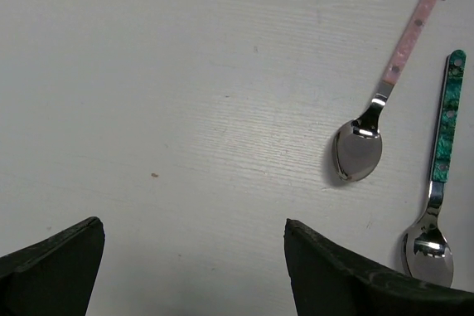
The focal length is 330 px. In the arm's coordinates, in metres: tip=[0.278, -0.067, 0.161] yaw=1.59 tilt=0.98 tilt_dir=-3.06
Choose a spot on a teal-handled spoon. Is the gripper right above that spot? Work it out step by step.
Teal-handled spoon: pixel (441, 165)
Where the gripper would land: (215, 222)
Offset right in the picture ≈ 0.190 m
Offset up in the picture ≈ 0.047 m
Picture right, in the arm's axes = (cos(yaw), sin(yaw)) = (cos(1.59), sin(1.59)) = (-0.019, 1.000)
Picture up, in the arm's axes = (-sin(yaw), cos(yaw)) = (-1.000, -0.019)
Move = offset right · picture right + offset up · picture up = 0.190 · (-0.019, 1.000) + 0.047 · (-1.000, -0.019) = (-0.051, 0.189) m
Goal = tip + move = (0.278, -0.067) + (-0.051, 0.189) = (0.227, 0.122) m
Distance to move = √((-0.051)² + 0.189²) = 0.196 m
Lined up (within 0.02 m)? 0.196 ≥ 0.02, so no
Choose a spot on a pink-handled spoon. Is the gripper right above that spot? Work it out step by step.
Pink-handled spoon: pixel (376, 123)
Where the gripper would land: (215, 222)
Offset right in the picture ≈ 0.140 m
Offset up in the picture ≈ 0.084 m
Picture right, in the arm's axes = (cos(yaw), sin(yaw)) = (cos(1.59), sin(1.59)) = (-0.019, 1.000)
Picture up, in the arm's axes = (-sin(yaw), cos(yaw)) = (-1.000, -0.019)
Move = offset right · picture right + offset up · picture up = 0.140 · (-0.019, 1.000) + 0.084 · (-1.000, -0.019) = (-0.087, 0.138) m
Goal = tip + move = (0.278, -0.067) + (-0.087, 0.138) = (0.191, 0.071) m
Distance to move = √((-0.087)² + 0.138²) = 0.163 m
Lined up (within 0.02 m)? 0.163 ≥ 0.02, so no
